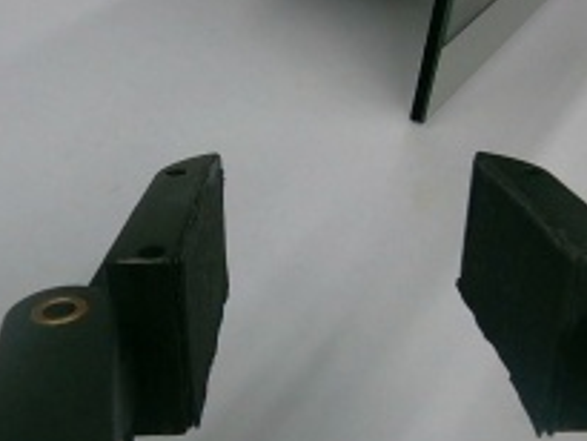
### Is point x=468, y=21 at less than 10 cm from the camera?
No.

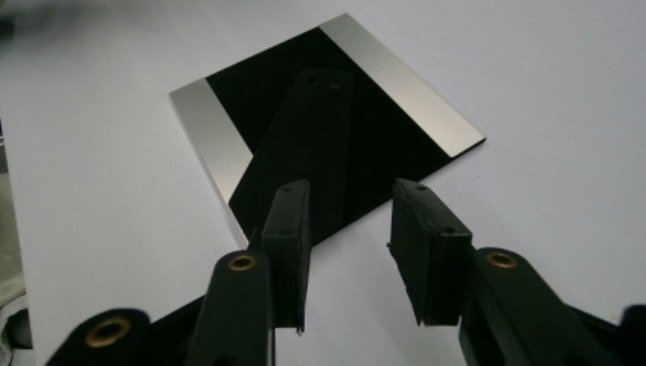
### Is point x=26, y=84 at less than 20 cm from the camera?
No.

